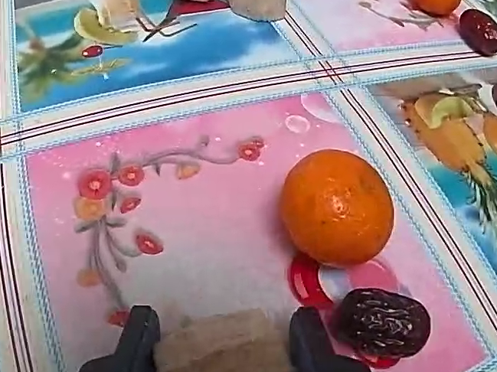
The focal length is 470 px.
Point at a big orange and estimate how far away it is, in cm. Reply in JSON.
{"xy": [337, 206], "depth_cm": 12.7}
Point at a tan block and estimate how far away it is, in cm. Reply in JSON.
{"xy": [223, 360], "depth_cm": 10.7}
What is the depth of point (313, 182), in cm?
13.1
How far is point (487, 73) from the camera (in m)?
0.225
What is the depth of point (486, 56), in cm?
23.6
